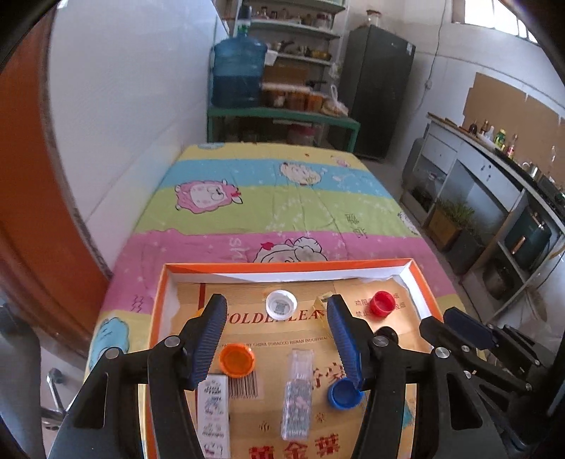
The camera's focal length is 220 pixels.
**Question:** Camera-frame coordinates of the printed white packet (x right, y down, z forward), in m?
**Answer:** (-0.050, 0.130, 0.126)

